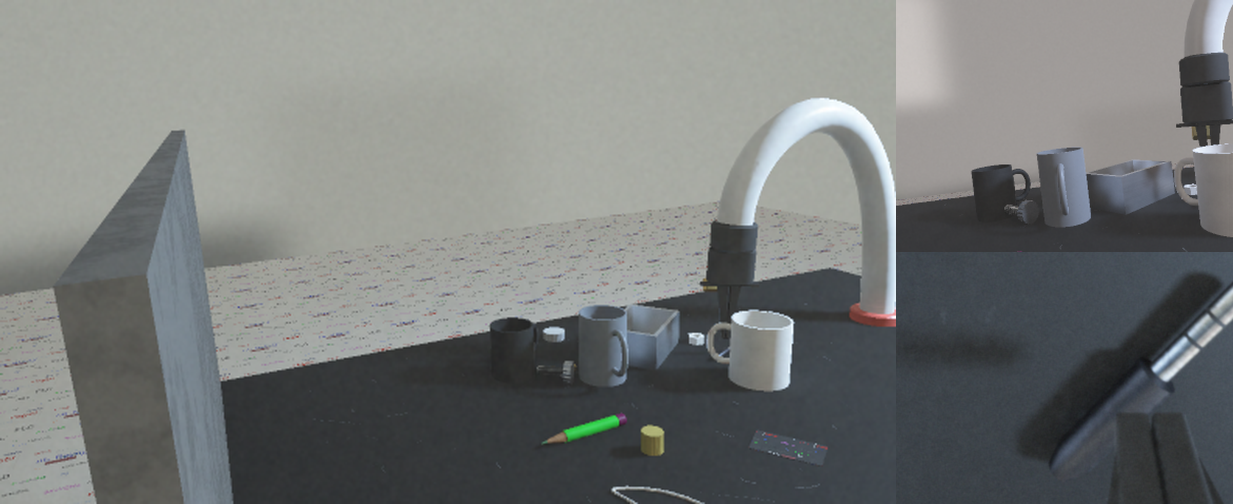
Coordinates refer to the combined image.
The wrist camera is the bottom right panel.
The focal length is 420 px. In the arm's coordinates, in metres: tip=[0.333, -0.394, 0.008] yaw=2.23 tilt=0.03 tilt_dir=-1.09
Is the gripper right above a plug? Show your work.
Plug: at (1142, 387)
Where the gripper would land: (1143, 380)
Offset right in the picture: about 0.000 m
Offset up in the picture: about -0.001 m
Picture right, in the arm's axes = (cos(yaw), sin(yaw)) = (cos(2.23), sin(2.23)) = (-0.612, 0.790)
Picture up, in the arm's axes = (-sin(yaw), cos(yaw)) = (-0.790, -0.612)
Move = offset right * picture right + offset up * picture up = 0.000 * (-0.612, 0.790) + (-0.001) * (-0.790, -0.612) = (0.001, 0.001) m
New position = tip + move = (0.333, -0.394) + (0.001, 0.001) = (0.334, -0.393) m
Distance to move = sqrt(0.001^2 + 0.001^2) = 0.001 m
Lined up (within 0.02 m)? 0.001 < 0.02, so yes
